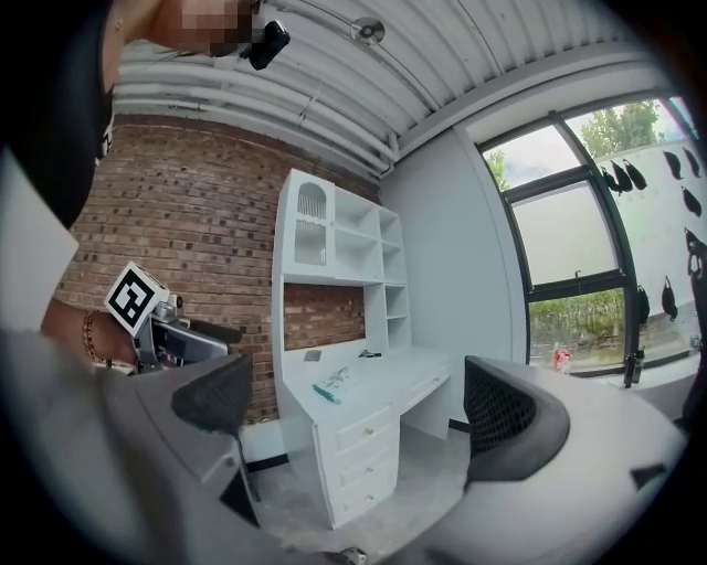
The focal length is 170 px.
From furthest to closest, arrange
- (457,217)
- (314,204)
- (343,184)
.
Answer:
(343,184) → (457,217) → (314,204)

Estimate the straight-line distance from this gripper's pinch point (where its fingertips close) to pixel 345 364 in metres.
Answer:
0.94

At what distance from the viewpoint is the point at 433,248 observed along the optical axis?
135.0cm

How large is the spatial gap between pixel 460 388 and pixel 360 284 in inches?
45.36

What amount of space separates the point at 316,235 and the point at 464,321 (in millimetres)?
1210

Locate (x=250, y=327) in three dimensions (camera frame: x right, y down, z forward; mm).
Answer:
(-625, 300, 905)

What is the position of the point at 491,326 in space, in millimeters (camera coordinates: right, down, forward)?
(973, 338, 955)

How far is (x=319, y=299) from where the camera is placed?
48.23 inches

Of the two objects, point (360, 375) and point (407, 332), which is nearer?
point (360, 375)

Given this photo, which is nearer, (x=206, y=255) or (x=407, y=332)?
(x=206, y=255)

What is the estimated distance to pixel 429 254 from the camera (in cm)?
137.9

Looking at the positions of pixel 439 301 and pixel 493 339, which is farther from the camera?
pixel 439 301

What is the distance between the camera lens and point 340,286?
1360 mm

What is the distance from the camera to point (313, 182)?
3.157ft

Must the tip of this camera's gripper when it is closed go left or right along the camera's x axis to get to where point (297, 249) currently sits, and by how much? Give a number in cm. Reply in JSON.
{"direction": "left", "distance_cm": 29.1}

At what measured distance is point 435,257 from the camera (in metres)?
1.33

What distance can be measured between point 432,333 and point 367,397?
0.96m

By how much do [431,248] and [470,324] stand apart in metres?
0.70

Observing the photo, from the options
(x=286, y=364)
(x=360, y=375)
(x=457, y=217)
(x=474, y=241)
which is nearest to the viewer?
(x=360, y=375)

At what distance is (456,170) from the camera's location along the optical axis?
119.7 centimetres

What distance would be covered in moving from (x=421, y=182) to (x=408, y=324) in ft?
4.53

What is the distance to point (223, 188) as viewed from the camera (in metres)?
0.89

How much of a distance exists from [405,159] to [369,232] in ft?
3.74

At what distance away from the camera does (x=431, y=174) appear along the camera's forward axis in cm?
139.3

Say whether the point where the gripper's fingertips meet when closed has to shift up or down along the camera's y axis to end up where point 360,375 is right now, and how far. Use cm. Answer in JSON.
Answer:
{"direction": "down", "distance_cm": 42.0}

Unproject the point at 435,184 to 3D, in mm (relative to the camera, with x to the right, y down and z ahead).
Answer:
(780, -879, 1356)

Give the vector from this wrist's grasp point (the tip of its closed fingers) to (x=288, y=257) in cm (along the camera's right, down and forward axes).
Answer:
(-31.4, -15.6, 69.7)
